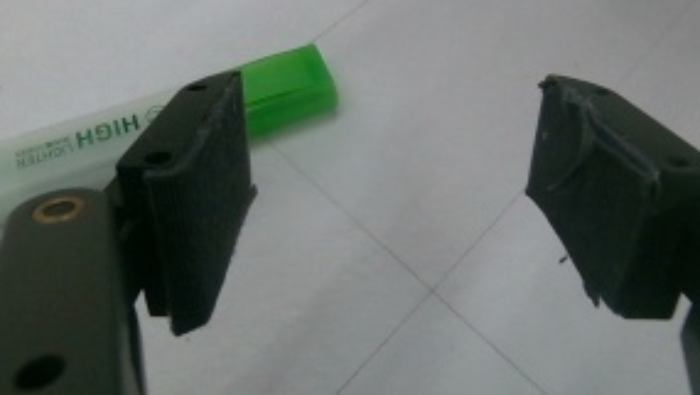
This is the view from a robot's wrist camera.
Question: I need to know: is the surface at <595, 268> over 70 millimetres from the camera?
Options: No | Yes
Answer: Yes

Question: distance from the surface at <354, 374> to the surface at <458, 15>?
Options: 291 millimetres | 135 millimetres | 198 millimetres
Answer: 135 millimetres

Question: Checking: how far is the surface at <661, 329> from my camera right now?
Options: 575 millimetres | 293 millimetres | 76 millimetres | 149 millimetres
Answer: 149 millimetres

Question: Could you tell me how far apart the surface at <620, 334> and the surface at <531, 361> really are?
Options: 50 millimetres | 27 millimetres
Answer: 27 millimetres

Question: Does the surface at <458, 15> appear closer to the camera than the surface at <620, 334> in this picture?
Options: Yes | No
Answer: No

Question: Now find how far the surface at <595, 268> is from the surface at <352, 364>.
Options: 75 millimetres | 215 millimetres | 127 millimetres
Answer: 75 millimetres

